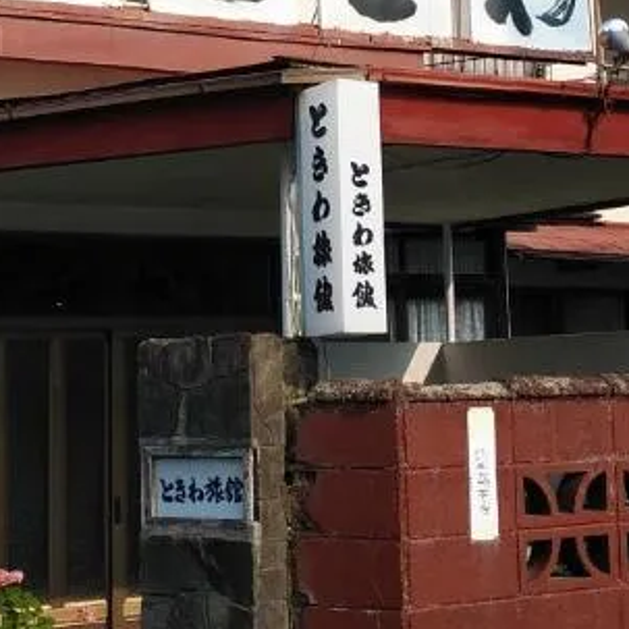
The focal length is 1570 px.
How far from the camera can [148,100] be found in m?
7.32

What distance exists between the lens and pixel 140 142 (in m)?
7.45

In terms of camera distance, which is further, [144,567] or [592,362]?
[592,362]

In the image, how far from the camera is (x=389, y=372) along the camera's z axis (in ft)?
36.1

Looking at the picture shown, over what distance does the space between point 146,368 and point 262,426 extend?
2.12ft

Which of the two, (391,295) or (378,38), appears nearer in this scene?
(378,38)

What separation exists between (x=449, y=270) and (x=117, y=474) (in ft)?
9.66

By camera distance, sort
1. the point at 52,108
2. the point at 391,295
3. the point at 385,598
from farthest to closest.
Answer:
1. the point at 391,295
2. the point at 52,108
3. the point at 385,598

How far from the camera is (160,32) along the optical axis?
1059cm

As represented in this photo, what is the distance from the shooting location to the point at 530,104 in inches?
308

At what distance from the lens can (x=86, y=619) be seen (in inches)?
421

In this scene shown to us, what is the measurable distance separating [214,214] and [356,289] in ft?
15.5

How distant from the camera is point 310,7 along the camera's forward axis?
40.5ft

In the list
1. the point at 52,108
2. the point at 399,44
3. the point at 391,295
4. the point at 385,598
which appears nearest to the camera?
the point at 385,598

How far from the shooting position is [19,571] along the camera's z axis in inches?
403

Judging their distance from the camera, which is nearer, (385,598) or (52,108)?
(385,598)

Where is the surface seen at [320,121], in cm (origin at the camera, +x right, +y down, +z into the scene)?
(3, -83, 675)

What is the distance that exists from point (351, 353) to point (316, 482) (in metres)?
4.23

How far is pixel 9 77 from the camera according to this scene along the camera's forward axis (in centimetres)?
1078

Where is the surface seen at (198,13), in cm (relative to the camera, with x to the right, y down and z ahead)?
(-79, -204, 1056)

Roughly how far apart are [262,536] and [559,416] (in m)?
1.39

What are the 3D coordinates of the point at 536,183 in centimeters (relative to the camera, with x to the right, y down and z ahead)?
(145, -85, 1025)

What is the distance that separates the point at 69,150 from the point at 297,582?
97.2 inches
